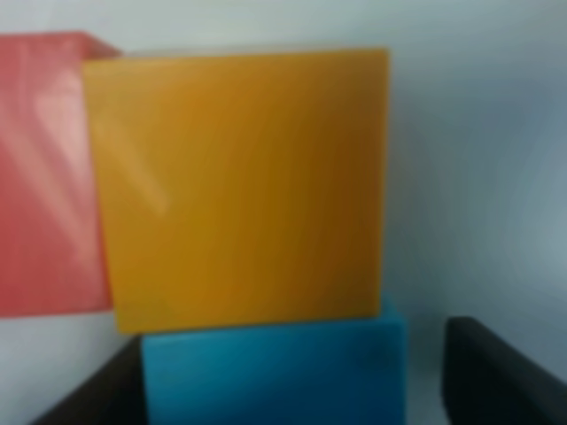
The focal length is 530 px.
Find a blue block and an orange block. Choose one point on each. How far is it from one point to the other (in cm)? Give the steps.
Blue block: at (330, 372), depth: about 9.9 cm
Orange block: at (239, 164), depth: about 9.2 cm
Offset in the image plane: about 4.1 cm
Depth offset = 9.9 - 9.2 = 0.7 cm
Total distance = sqrt(offset in the image plane^2 + depth offset^2) = sqrt(4.1^2 + 0.7^2) = 4.2 cm
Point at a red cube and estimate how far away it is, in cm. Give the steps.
Pixel: (51, 260)
Edge pixels: (59, 33), (59, 312)
Apparent size = 312 - 33 = 279 px
Real size: about 4.7 cm
Depth = focal length * real size / apparent size = 530 * 4.7 / 279 = 8.9 cm
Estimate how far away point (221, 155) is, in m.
0.091
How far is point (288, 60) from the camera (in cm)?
8.9
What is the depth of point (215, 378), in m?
0.099
